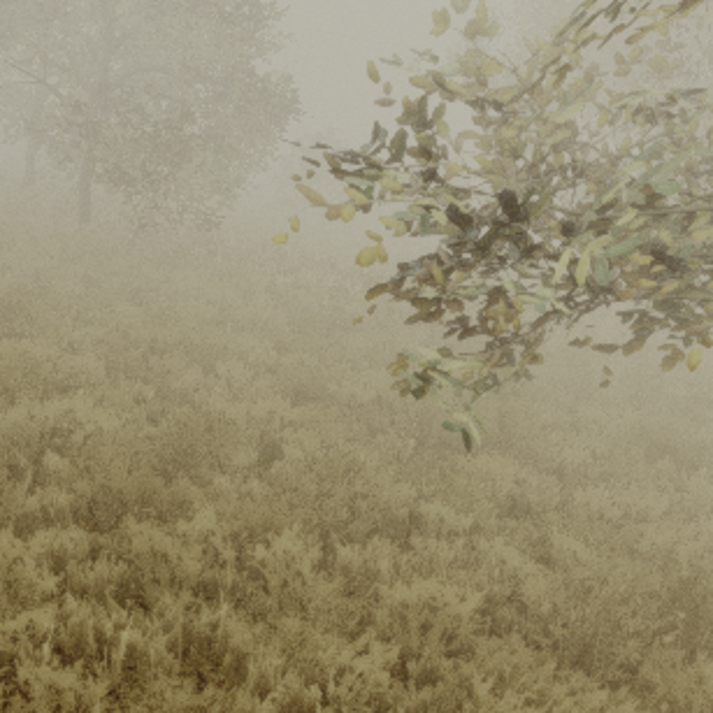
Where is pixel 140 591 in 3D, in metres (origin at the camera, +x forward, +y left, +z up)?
(4.63, 1.43, -1.56)

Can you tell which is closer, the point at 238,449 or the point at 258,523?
the point at 258,523

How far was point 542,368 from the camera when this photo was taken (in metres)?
12.0

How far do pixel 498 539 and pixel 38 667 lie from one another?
355 centimetres

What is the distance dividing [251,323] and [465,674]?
8296 millimetres

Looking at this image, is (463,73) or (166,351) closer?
(463,73)

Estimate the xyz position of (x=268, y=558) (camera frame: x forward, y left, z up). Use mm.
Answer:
(4847, 607, -1356)

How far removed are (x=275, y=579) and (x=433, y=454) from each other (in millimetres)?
4067

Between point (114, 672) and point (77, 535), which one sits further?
point (77, 535)

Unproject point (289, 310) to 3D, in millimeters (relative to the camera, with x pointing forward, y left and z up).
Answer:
(12904, 1245, 767)

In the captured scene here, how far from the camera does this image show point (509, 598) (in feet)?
19.4

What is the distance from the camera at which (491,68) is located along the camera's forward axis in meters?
6.12

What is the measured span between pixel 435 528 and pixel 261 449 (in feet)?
6.65

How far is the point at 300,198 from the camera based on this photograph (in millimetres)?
32284

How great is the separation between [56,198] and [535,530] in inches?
763

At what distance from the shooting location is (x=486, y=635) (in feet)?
17.3

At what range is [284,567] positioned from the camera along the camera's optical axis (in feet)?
16.3

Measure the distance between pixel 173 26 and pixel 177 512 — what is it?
13111 mm

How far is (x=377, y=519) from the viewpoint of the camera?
21.1 ft

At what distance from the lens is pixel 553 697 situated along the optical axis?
4044 mm

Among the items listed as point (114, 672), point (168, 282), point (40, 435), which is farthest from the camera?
point (168, 282)

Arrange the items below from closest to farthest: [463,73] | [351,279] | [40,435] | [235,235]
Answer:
1. [463,73]
2. [40,435]
3. [351,279]
4. [235,235]

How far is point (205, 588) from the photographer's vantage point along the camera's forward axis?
5.11m
